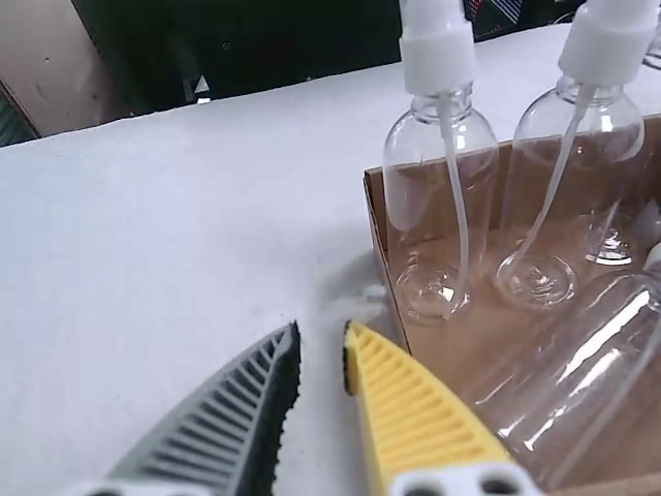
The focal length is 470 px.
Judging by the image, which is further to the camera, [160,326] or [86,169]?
[86,169]

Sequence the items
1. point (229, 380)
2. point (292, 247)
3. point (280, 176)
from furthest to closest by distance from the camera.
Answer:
point (280, 176)
point (292, 247)
point (229, 380)

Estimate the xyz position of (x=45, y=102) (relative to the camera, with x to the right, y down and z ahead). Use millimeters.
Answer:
(-707, -362, 1158)

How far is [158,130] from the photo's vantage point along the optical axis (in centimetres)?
39.0

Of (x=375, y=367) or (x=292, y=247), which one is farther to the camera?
(x=292, y=247)

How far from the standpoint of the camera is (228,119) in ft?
1.268

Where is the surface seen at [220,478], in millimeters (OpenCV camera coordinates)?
(-19, 39, 79)

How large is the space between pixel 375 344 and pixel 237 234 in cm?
17.1

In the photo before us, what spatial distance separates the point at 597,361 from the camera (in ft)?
0.633

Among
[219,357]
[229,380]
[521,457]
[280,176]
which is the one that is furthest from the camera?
[280,176]

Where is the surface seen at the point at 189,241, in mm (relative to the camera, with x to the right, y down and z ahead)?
(-85, -5, 280)

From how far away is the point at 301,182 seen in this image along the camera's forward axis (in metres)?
0.308

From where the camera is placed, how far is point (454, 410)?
0.315ft

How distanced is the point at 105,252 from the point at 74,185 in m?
0.094

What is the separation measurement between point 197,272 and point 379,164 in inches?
5.45

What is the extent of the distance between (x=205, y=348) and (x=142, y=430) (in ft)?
0.141

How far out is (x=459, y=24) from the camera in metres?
0.138

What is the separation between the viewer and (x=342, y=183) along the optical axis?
0.302 m

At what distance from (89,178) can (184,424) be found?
12.30 inches

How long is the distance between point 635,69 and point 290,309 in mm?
167

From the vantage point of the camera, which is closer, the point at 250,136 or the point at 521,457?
the point at 521,457

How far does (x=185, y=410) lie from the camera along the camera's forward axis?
92mm

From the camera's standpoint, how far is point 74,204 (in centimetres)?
32.5
